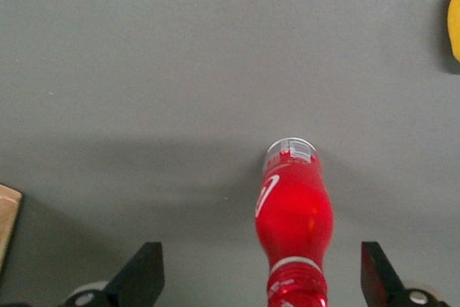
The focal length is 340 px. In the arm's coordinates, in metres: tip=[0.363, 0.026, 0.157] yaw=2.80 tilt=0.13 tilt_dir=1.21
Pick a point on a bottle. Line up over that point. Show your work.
Bottle: at (294, 216)
Going straight down, the gripper lands at: (263, 202)
Gap right in the picture ≈ 0.017 m
Gap up in the picture ≈ 0.000 m
Picture right, in the arm's axes = (cos(yaw), sin(yaw)) = (cos(2.80), sin(2.80)) = (-0.942, 0.335)
Picture up, in the arm's axes = (-sin(yaw), cos(yaw)) = (-0.335, -0.942)
Move = gap right × picture right + gap up × picture up = 0.017 × (-0.942, 0.335) + 0.000 × (-0.335, -0.942) = (-0.016, 0.006) m
Target = tip + move = (0.363, 0.026) + (-0.016, 0.006) = (0.347, 0.032) m
Length of the move = √((-0.016)² + 0.006²) = 0.017 m
Lined up before the move (within 0.02 m)? 0.017 < 0.02, so yes
